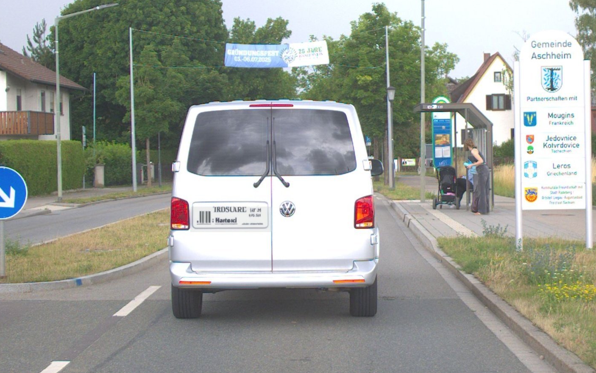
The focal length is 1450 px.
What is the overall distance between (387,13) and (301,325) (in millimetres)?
54575

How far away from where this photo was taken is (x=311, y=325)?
12691mm

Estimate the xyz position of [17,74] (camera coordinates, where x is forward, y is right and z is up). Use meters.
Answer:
(75.81, -14.57, 5.80)

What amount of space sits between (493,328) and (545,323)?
740mm

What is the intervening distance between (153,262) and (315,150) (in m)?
6.75

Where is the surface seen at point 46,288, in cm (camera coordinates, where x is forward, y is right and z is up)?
(1587, -274, -110)

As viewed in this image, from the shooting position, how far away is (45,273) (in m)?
17.0

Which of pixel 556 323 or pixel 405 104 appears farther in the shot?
pixel 405 104

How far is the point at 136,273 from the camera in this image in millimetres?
17542

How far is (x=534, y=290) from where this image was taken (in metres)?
14.3

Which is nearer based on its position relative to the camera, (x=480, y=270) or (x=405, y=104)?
(x=480, y=270)

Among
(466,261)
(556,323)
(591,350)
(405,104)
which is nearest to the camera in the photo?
(591,350)

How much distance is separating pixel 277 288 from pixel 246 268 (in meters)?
0.32

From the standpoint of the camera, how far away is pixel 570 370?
9855 mm

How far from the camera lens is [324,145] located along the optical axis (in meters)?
12.2

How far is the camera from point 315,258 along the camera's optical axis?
12144 millimetres

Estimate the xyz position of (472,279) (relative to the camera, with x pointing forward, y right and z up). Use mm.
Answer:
(16739, 2010, -1070)

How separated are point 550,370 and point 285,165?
3.14 m

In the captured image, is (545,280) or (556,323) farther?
(545,280)

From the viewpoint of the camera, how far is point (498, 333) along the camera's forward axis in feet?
39.6

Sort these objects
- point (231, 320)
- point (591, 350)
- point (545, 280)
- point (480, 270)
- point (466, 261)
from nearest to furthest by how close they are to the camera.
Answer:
point (591, 350)
point (231, 320)
point (545, 280)
point (480, 270)
point (466, 261)

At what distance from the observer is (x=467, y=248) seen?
20.4 m

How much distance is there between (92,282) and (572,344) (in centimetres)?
752
